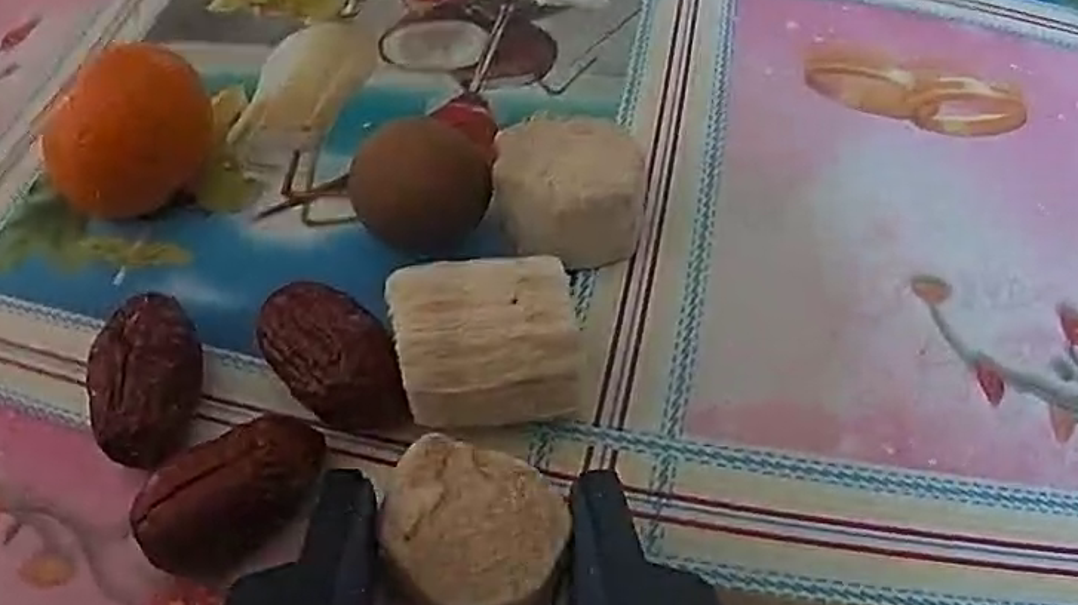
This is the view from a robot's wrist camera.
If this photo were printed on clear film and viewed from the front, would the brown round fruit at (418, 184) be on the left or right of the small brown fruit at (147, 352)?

Right.

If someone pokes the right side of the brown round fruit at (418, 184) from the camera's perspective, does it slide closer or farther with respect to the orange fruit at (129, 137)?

Closer.

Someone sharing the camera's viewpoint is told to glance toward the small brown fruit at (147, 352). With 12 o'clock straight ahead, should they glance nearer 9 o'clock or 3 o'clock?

9 o'clock.

